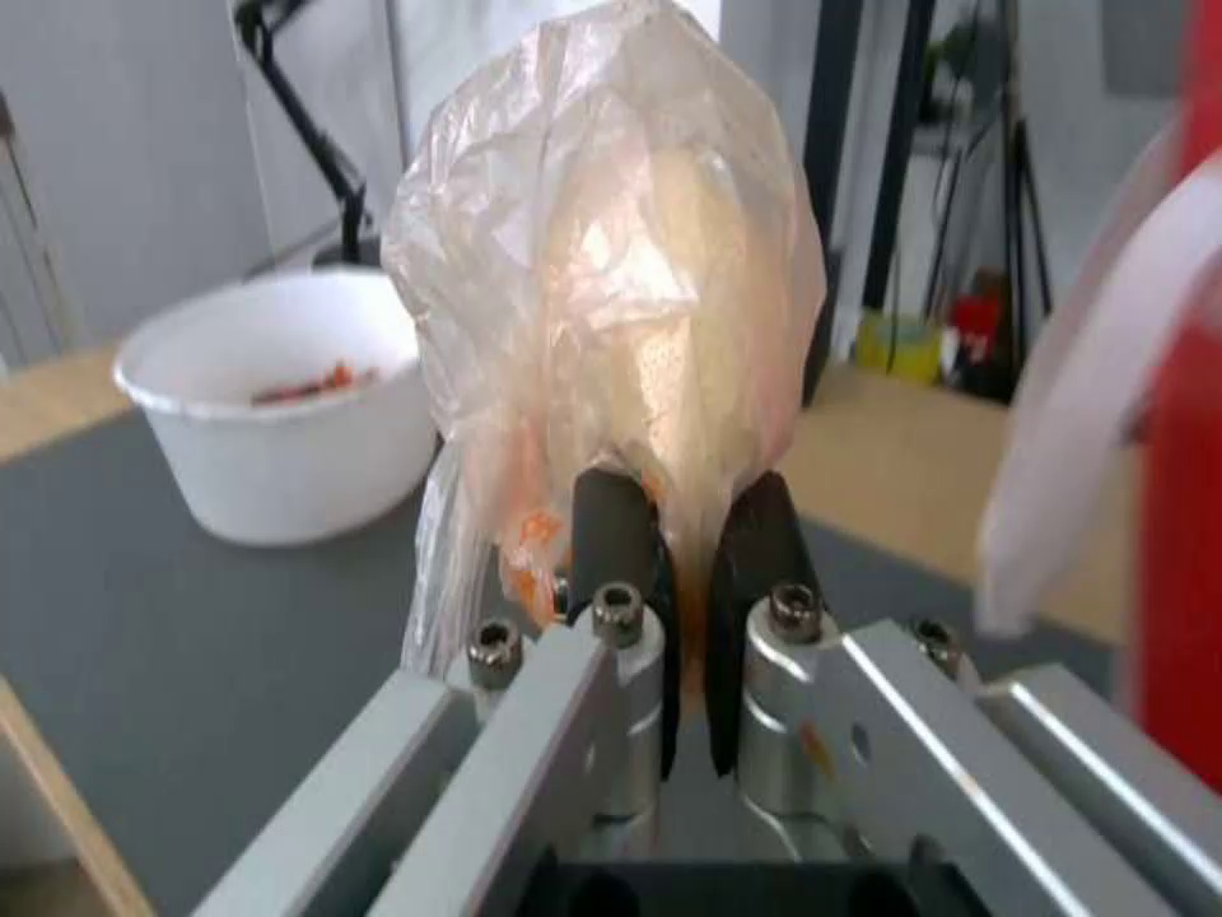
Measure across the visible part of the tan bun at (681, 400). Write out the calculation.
Real size: about 4.1 cm
Opposite edges: (548, 404), (763, 399)
Apparent size = sqrt((763 - 548)^2 + (404 - 399)^2) = 215 px
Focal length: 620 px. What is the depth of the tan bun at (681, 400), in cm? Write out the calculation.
Distance from the camera = focal length * real size / apparent size = 620 * 4.1 / 215 = 11.8 cm
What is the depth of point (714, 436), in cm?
11.2
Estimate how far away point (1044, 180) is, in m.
2.358
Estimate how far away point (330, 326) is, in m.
0.564
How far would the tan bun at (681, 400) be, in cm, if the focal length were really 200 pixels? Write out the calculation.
Distance from the camera = focal length * real size / apparent size = 200 * 4.1 / 215 = 3.8 cm
